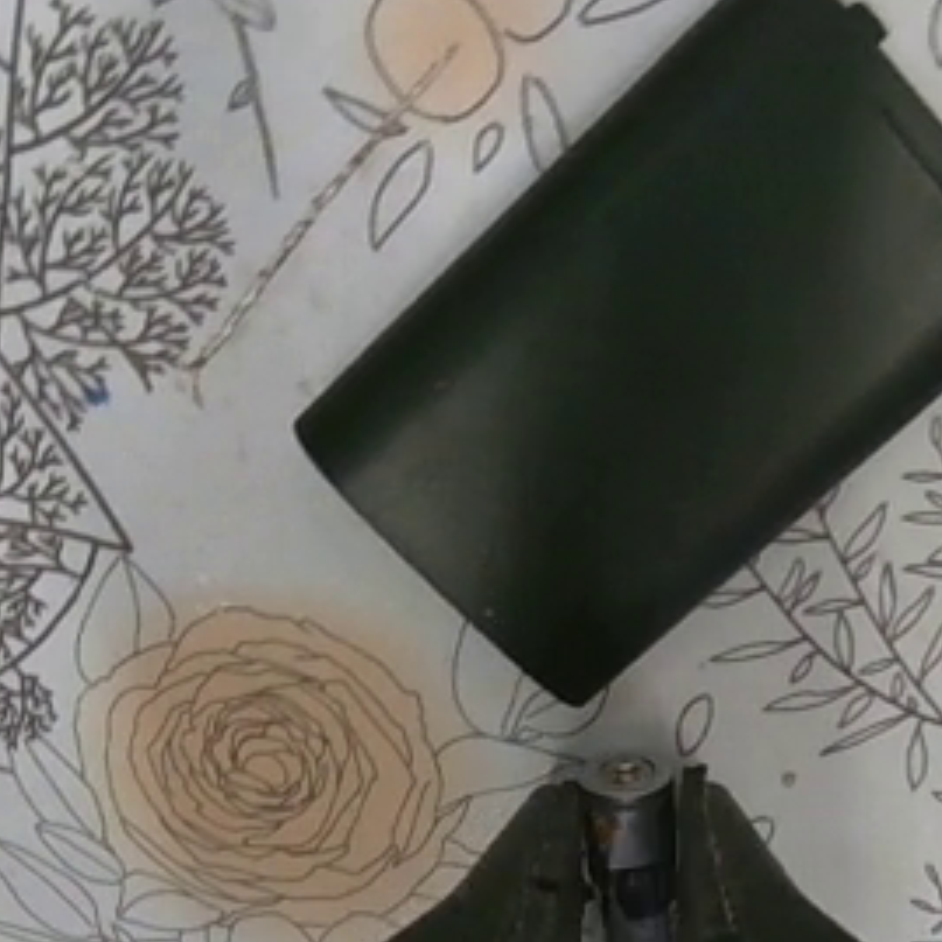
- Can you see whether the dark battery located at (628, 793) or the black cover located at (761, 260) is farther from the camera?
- The dark battery
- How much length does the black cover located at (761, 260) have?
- 0.061 m
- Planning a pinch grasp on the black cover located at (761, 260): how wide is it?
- 0.038 m
